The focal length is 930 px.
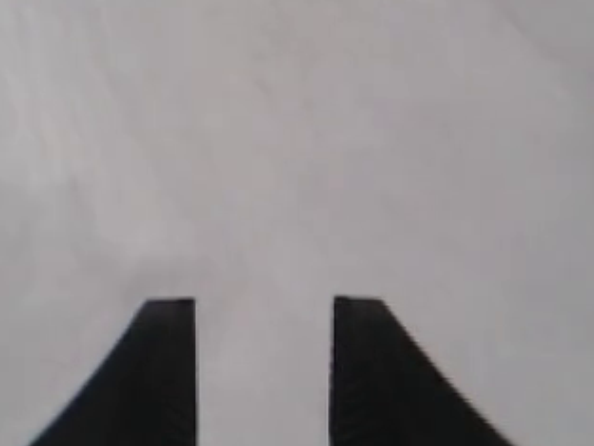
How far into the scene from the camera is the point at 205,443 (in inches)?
13.15

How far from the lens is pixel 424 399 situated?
0.304 feet

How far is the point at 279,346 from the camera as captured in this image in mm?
357

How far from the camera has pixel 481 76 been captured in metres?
0.442

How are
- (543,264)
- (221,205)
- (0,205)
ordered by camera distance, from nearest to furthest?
(0,205) < (221,205) < (543,264)

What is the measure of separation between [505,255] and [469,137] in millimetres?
55

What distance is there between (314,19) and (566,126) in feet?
0.437

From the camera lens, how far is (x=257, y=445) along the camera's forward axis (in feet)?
1.119

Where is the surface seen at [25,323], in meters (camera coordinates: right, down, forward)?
(-0.093, 0.034, 0.322)

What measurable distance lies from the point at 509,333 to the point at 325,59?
0.139 m

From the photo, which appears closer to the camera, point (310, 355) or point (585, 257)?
point (310, 355)

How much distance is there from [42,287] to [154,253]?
0.141 feet

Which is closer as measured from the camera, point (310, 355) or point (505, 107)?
point (310, 355)

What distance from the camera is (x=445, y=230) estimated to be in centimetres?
40.5

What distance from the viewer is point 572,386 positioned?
0.403m

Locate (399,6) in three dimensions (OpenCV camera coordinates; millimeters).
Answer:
(49, -102, 438)

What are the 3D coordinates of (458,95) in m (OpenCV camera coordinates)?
(0.075, -0.059, 0.433)

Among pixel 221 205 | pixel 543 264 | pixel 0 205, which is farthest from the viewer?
pixel 543 264

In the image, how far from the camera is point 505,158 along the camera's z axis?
431 millimetres

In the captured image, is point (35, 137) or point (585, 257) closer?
point (35, 137)

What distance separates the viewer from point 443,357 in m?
0.383

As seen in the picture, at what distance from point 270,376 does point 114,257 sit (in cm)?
7.2
